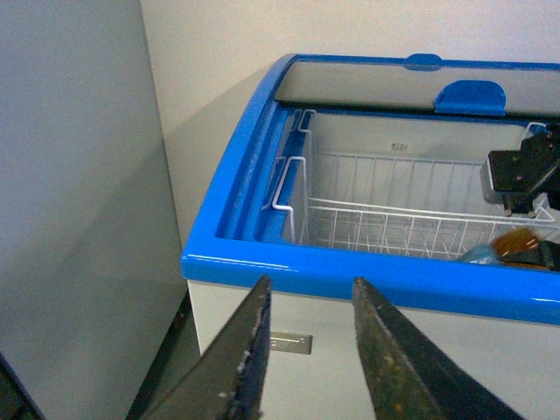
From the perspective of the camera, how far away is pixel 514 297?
0.734 feet

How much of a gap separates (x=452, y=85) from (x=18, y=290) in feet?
2.098

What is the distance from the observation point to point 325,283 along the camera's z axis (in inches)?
9.54

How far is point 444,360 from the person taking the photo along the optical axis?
0.221 feet

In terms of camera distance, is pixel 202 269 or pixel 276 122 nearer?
pixel 202 269

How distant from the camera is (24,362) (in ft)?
1.683

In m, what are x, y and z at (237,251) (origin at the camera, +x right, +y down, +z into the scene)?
(-0.031, 0.027, 0.259)

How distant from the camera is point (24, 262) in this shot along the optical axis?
0.497 m

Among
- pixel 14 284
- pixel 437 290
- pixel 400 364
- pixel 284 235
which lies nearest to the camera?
pixel 400 364

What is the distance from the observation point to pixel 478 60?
0.678m

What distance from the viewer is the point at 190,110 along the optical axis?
32.23 inches

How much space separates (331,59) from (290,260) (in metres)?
0.565

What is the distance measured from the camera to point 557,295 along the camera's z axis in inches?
8.74

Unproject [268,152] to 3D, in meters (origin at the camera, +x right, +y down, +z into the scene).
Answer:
(-0.013, -0.071, 0.395)

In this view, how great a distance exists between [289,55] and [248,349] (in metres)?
0.698

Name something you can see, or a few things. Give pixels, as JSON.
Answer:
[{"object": "fridge", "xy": [350, 272]}, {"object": "grey panel", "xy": [80, 220]}]

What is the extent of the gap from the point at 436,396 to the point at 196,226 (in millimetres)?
239

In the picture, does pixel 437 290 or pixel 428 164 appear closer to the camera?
pixel 437 290
